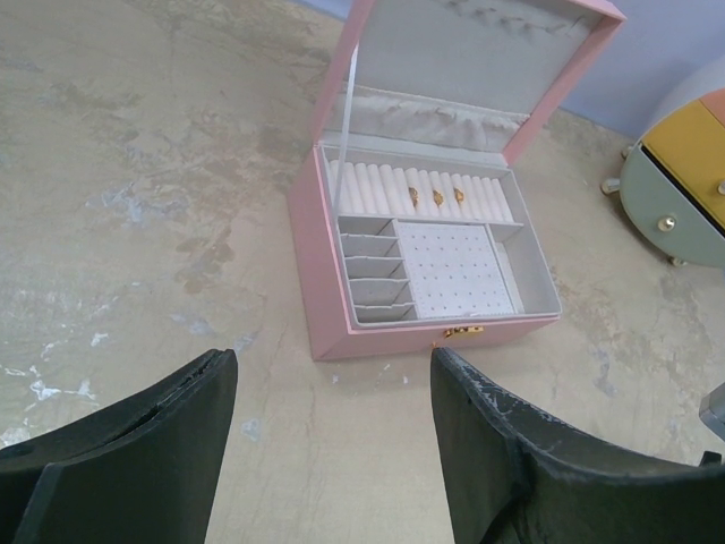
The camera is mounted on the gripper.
<question>Would pixel (399, 385) be more than 0.8 metres from the camera in this shot? True or false?</question>
<answer>false</answer>
<question>Would pixel (119, 411) be more than 0.15 metres from the camera in this shot? True or false?</question>
<answer>false</answer>
<question>Would pixel (201, 416) be more than 0.27 metres from the camera in this shot? True or false?</question>
<answer>false</answer>
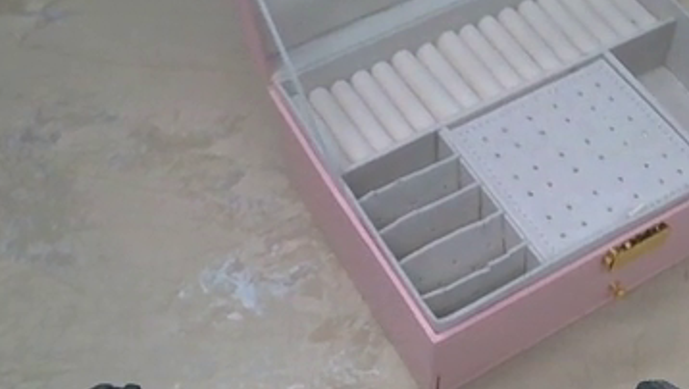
<question>Would pixel (584, 226) be more than 0.5 metres from the camera in this shot? True or false?</question>
<answer>false</answer>
<question>Would pixel (605, 106) be more than 0.29 metres from the camera in this shot? True or false?</question>
<answer>true</answer>
<question>Would pixel (628, 343) be more than 0.19 metres from the camera in this shot? True or false?</question>
<answer>true</answer>
